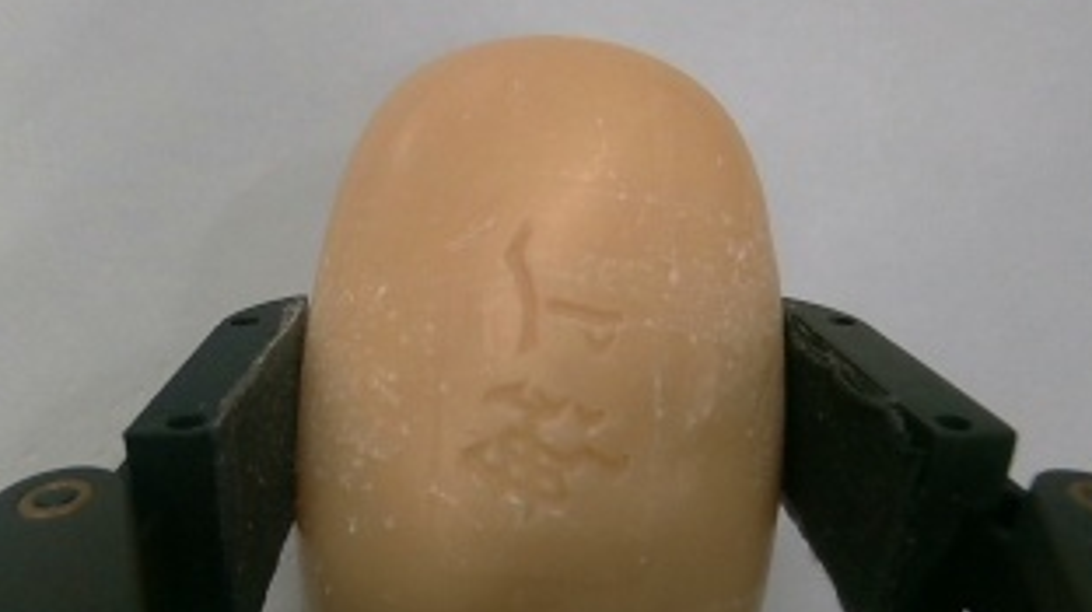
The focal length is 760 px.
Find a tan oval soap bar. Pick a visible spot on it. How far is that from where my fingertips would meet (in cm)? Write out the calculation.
Where the fingertips would meet: at (520, 338), depth ≈ 10.8 cm
Tan oval soap bar: at (540, 379), depth ≈ 7.4 cm
Forward = object depth - fingertip depth = 7.4 - 10.8 = -3.4 cm
Right of the fingertips ≈ 0.1 cm
Down from the fingertips ≈ 0.5 cm
Total distance = sqrt(forward^2 + right^2 + down^2) = sqrt((-3.4)^2 + 0.1^2 + 0.5^2) = 3.4 cm
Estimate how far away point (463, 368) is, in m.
0.075
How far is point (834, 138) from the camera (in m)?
0.142
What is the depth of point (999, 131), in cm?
14.4
